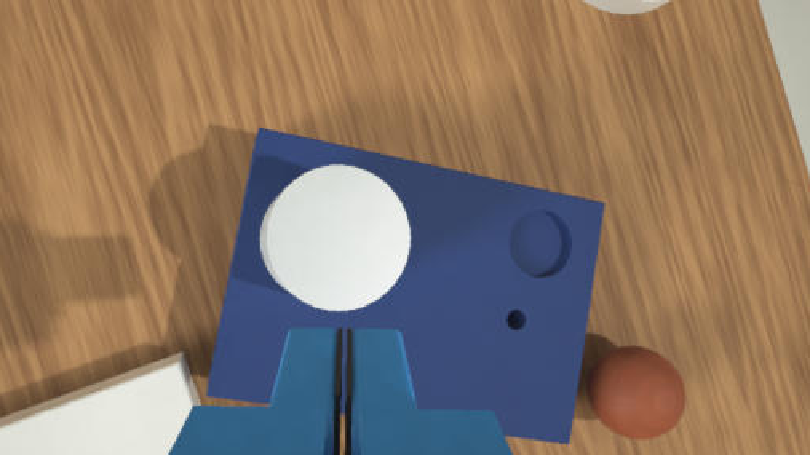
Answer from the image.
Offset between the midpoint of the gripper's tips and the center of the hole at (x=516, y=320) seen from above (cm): 8.7
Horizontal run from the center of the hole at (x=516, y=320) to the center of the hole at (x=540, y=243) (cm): 3.3
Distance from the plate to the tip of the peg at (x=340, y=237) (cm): 3.7
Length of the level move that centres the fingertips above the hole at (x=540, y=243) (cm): 10.3
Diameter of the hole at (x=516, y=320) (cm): 0.8
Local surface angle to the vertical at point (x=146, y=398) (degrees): 90
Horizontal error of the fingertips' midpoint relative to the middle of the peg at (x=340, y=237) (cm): 3.4
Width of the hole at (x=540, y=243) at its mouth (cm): 2.8
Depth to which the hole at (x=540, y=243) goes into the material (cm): 0.4
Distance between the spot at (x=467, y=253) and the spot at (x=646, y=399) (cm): 9.6
